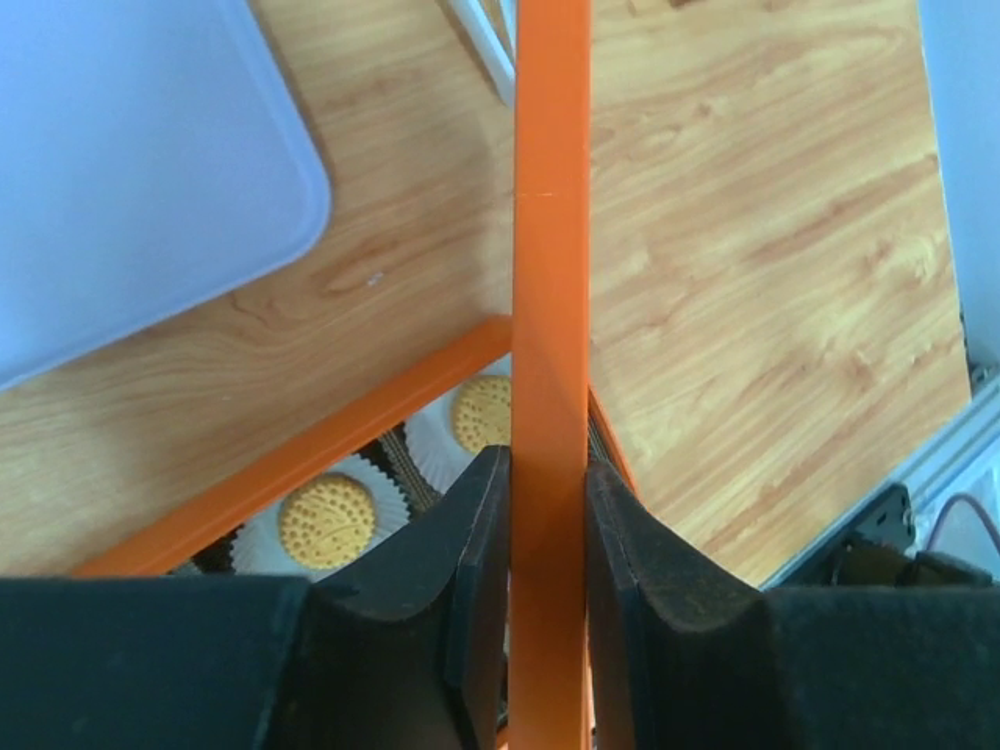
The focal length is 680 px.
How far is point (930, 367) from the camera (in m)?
0.645
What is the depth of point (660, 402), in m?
0.475
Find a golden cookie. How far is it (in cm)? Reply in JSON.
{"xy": [325, 516], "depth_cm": 34.7}
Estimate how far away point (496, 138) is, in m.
0.385
